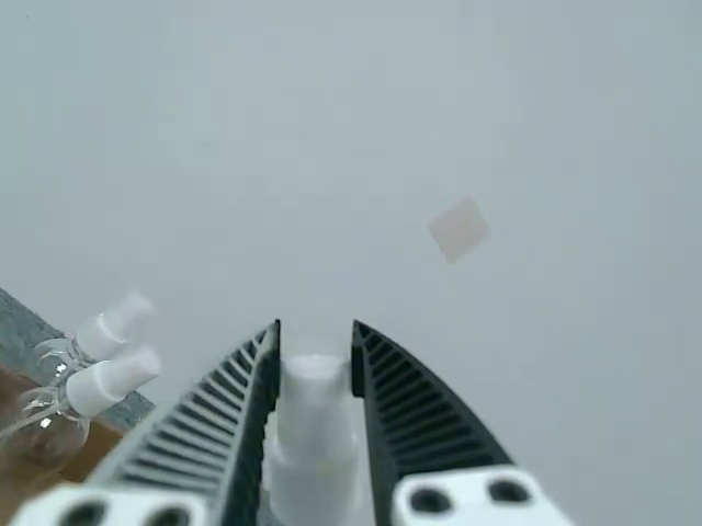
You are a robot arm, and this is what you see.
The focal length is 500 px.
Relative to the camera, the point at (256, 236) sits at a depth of 0.507 m.
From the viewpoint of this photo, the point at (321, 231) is 0.511 m away.
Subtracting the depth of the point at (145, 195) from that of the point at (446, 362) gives 0.100 m.
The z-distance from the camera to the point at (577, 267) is 0.557 m.
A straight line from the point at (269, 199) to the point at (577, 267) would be 0.348 m long.
